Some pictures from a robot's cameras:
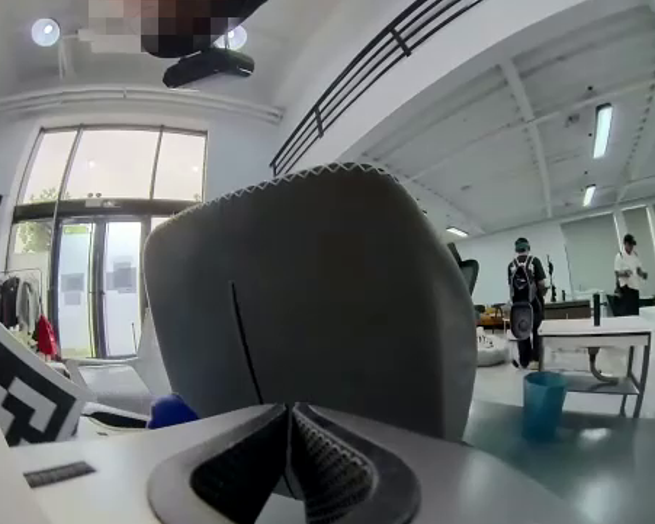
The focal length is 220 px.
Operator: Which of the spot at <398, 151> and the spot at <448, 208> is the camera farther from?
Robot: the spot at <448, 208>
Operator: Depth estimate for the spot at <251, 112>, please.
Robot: roughly 4.20 metres
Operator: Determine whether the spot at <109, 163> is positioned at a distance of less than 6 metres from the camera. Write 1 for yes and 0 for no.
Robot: 1
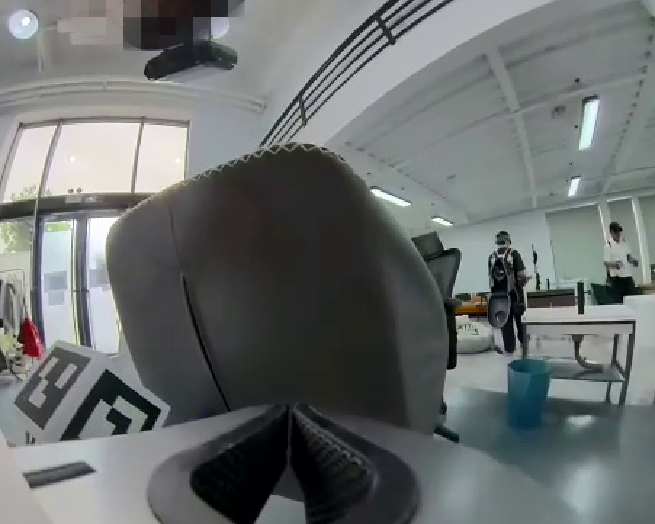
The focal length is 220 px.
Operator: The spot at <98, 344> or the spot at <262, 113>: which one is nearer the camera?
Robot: the spot at <98, 344>
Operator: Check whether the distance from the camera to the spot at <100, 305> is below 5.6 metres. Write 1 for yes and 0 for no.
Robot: 1
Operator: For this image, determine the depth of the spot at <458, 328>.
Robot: roughly 3.42 metres
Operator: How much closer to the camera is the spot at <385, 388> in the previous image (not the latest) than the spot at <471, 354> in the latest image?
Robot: 2.69 metres
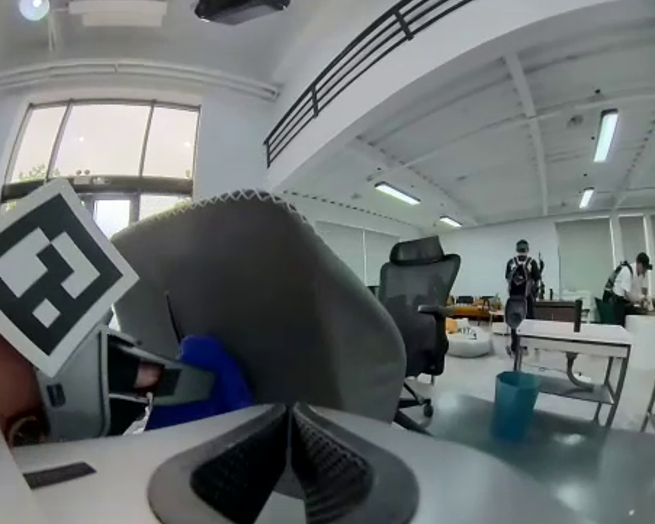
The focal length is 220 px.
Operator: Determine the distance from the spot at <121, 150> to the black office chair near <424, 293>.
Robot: roughly 5.03 metres
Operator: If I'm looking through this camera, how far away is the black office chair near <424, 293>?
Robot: roughly 1.28 metres
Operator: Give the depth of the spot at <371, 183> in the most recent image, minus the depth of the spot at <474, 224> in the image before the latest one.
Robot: -1.95 metres
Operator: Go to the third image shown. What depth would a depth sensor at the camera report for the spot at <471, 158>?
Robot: roughly 3.18 metres
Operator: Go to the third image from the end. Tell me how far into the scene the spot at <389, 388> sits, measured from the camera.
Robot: roughly 0.16 metres
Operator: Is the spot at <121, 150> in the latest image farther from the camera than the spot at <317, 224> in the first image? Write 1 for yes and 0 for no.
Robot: 1
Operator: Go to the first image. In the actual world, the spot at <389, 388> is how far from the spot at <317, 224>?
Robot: roughly 0.15 metres
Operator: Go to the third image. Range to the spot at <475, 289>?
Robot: roughly 6.04 metres
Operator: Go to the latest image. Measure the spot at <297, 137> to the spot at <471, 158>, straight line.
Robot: roughly 2.74 metres
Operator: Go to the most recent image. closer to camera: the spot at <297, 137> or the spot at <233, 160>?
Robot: the spot at <297, 137>
